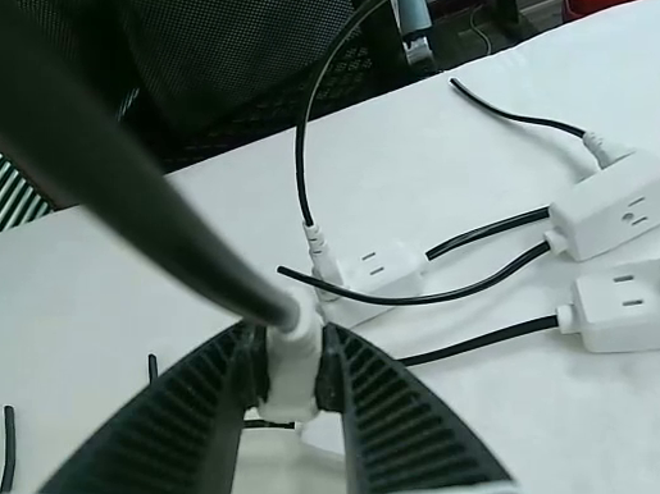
Which is farther from the spot the photo was taken from, the point at (263, 109) or the small white plug located at (286, 388)? The point at (263, 109) is further.
i need the depth for the point at (18, 275) Around 17.1 inches.
In this image, is the point at (332, 155) over 6.7 inches away from the camera? yes
What is the distance between the camera and the point at (136, 407)? 3.9 inches, roughly.
Depth check: is the point at (614, 28) in front of the point at (486, 334) from the camera's point of view? no
